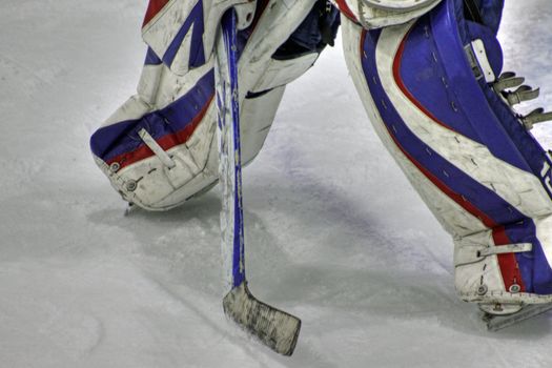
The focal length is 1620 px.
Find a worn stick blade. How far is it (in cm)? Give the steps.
Location: (262, 320)
Edge pixels: (226, 294), (295, 343)
Apparent size = √((295 - 226)² + (343 - 294)²) = 85 px
Physical size ≈ 20.0 cm
Depth = focal length · physical size / apparent size = 1620 · 20.0 / 85 = 381.2 cm
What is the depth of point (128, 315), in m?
3.88
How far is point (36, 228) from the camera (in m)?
4.43
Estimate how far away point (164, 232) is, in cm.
451.1
